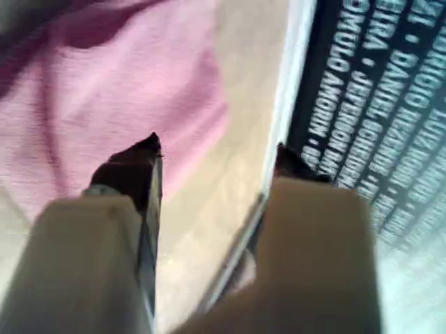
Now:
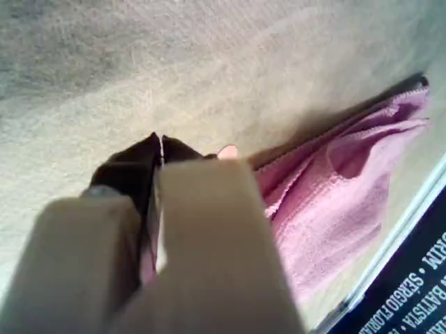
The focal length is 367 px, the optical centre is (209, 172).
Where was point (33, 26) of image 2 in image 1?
out of view
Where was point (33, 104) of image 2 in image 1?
out of view
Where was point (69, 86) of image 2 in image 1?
out of view
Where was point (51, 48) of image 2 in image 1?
out of view
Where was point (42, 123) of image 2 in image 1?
out of view
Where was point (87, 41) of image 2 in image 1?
out of view
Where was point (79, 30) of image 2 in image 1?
out of view
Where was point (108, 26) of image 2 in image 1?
out of view
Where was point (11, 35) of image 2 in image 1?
out of view
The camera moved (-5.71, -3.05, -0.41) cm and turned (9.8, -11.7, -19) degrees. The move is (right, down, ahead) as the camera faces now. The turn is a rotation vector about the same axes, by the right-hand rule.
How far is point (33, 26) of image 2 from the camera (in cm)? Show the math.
Same point in image 1: out of view, so can't triangulate
Depth by eye: about 6.6 cm
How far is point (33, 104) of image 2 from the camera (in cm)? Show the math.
Same point in image 1: out of view, so can't triangulate
Depth by eye: about 7.5 cm
